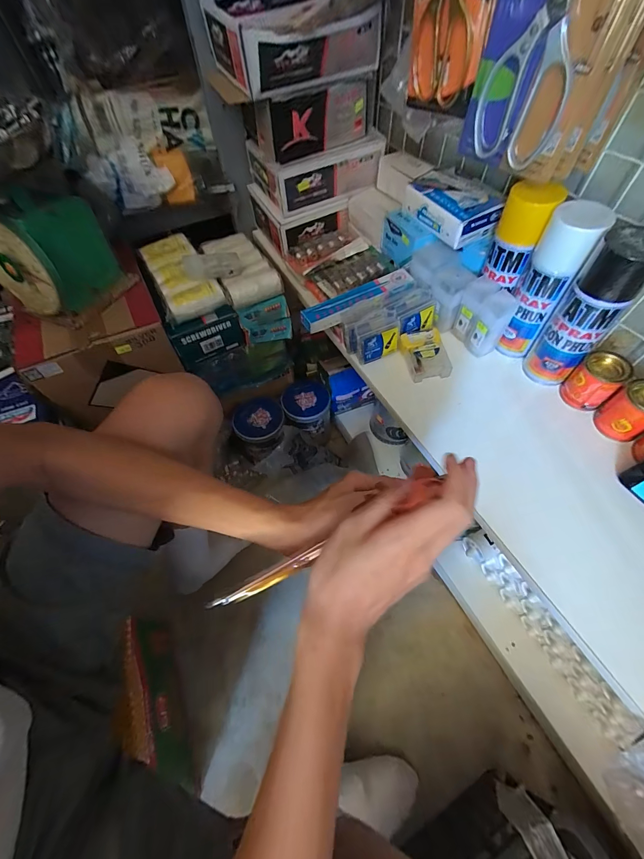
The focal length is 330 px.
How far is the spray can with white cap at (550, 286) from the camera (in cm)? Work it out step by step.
Endpoints: (597, 202), (498, 351)
Real span ≈ 25.2 cm
Span in pixels = √((597 − 498)² + (351 − 202)²) = 179 px
Distance from the camera = focal length × real span ÷ span in pixels = 330 × 25.2 ÷ 179 = 46.5 cm
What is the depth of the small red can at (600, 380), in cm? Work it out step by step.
Endpoints: (569, 406), (620, 355)
Real span ≈ 10.0 cm
Span in pixels = √((620 − 569)² + (406 − 355)²) = 72 px
Distance from the camera = focal length × real span ÷ span in pixels = 330 × 10.0 ÷ 72 = 45.8 cm
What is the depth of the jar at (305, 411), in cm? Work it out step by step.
Endpoints: (315, 379), (316, 444)
Real span ≈ 15.8 cm
Span in pixels = √((316 − 315)² + (444 − 379)²) = 65 px
Distance from the camera = focal length × real span ÷ span in pixels = 330 × 15.8 ÷ 65 = 80.2 cm
